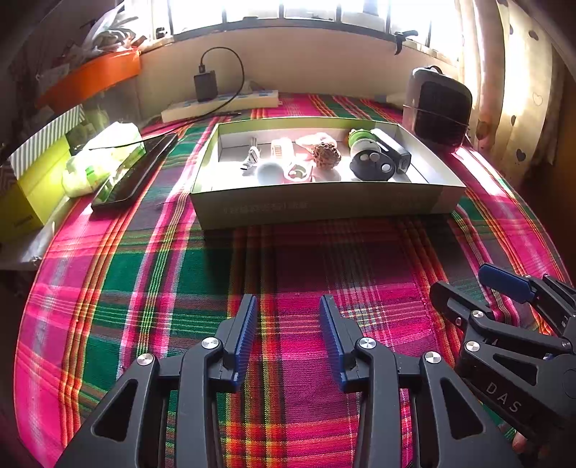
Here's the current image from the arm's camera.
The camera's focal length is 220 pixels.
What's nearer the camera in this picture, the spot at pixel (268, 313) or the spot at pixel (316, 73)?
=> the spot at pixel (268, 313)
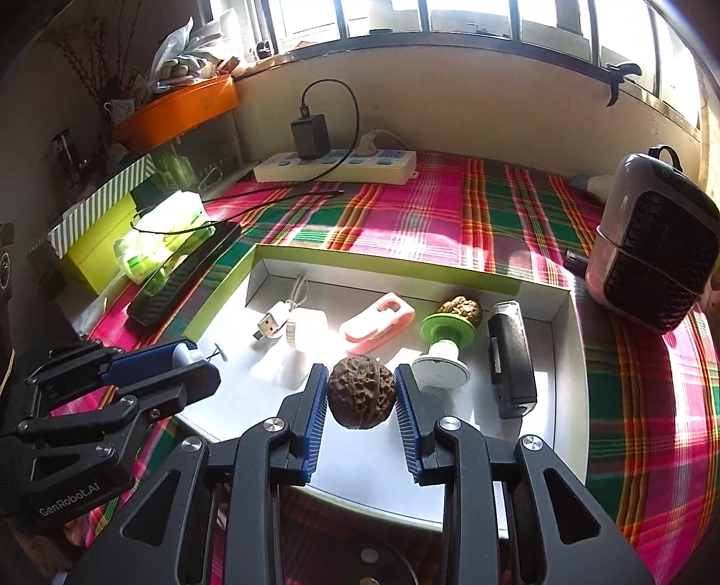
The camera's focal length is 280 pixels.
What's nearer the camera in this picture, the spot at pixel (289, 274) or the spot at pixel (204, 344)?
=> the spot at pixel (204, 344)
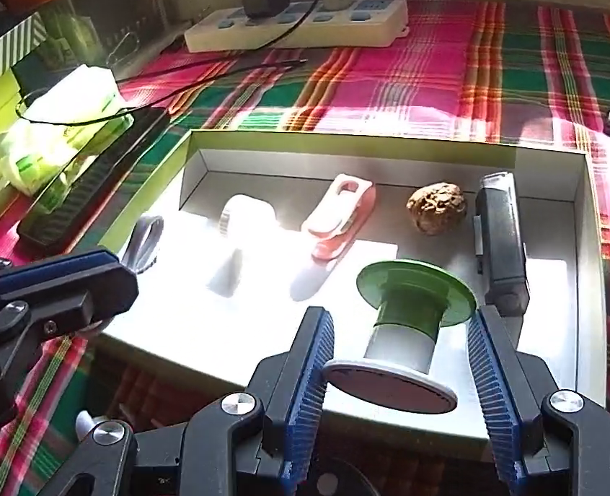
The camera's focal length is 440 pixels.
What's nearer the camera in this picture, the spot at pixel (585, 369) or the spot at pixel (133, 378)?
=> the spot at pixel (585, 369)
